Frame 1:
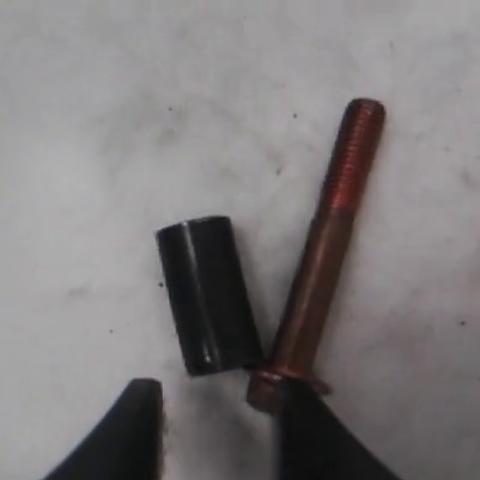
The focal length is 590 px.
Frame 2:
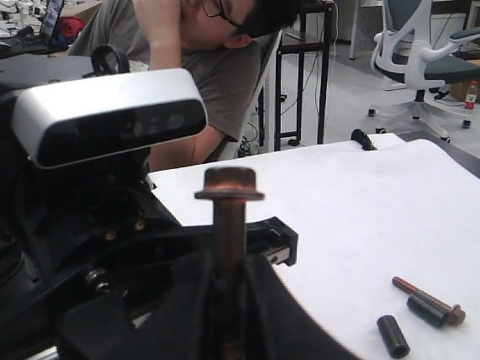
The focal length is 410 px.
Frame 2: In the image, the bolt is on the right.
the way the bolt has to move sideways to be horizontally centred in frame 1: left.
